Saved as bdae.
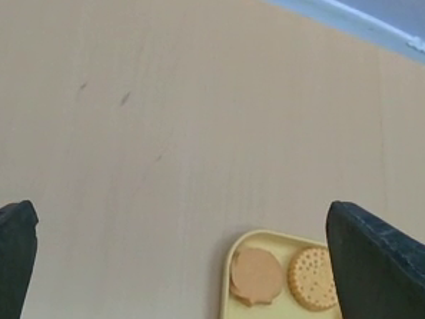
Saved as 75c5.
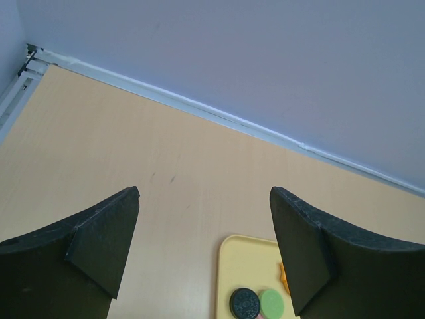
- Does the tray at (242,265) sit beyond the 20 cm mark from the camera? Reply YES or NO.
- YES
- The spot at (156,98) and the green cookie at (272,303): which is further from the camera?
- Probably the spot at (156,98).
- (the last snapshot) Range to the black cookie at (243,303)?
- I'd estimate 38.8 cm.
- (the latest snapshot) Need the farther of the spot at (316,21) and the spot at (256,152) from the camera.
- I think the spot at (256,152).
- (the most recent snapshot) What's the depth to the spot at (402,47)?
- 42.2 cm.
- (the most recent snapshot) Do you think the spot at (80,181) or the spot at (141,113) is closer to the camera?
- Pretty sure it's the spot at (80,181).
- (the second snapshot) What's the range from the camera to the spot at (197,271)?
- 39.5 cm from the camera.
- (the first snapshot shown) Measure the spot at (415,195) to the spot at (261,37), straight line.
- I get 20.8 cm.
